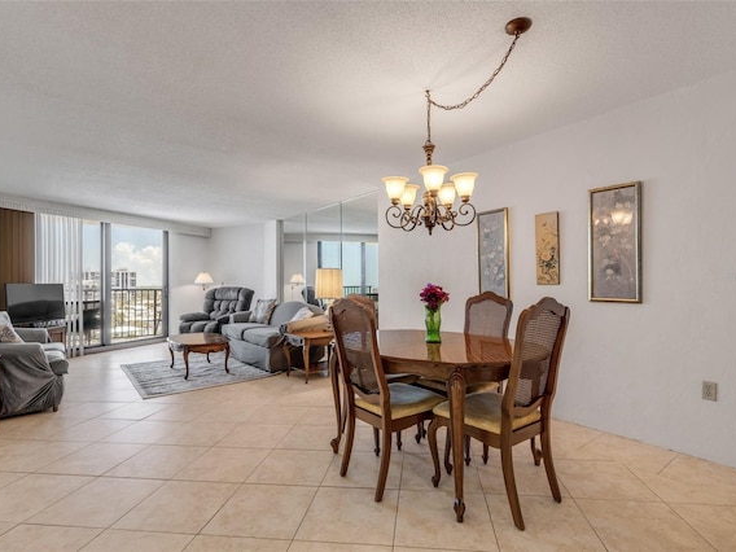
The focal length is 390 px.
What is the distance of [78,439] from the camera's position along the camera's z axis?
9.32 ft

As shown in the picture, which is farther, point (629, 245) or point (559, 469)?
point (629, 245)

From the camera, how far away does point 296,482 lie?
2243mm

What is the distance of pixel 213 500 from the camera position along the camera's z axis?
6.73ft

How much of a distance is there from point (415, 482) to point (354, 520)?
0.50 m

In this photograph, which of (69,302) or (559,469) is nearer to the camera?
(559,469)

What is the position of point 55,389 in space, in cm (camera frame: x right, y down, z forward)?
(-279, 101, 344)

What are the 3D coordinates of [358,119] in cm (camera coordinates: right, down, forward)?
(-8, -119, 300)

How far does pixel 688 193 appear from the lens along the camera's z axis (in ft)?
8.56

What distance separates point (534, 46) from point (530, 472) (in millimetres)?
2397

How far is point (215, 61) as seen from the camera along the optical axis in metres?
2.17

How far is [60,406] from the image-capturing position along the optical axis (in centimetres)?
360

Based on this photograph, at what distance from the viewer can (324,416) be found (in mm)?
3361

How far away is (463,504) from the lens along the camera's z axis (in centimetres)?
188

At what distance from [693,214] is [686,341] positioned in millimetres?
827

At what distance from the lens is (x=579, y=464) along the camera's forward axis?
2.48m

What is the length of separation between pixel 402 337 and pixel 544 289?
141 cm

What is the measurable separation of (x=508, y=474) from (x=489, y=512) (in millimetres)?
281

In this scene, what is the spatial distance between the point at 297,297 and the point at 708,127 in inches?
243

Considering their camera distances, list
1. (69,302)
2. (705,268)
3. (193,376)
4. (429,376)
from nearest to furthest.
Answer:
1. (429,376)
2. (705,268)
3. (193,376)
4. (69,302)

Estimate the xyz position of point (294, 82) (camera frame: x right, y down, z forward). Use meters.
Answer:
(-0.45, -1.19, 2.42)

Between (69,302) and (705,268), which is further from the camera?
(69,302)

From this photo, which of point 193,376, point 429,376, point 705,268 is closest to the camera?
point 429,376
